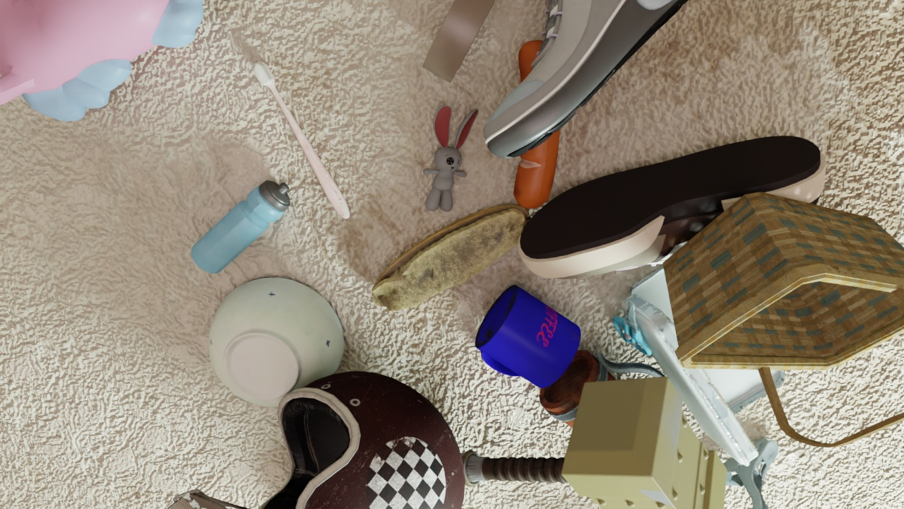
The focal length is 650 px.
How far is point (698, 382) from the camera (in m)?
0.64
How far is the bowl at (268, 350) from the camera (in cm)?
72.3
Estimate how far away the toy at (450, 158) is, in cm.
66.4
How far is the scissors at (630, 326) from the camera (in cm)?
66.9
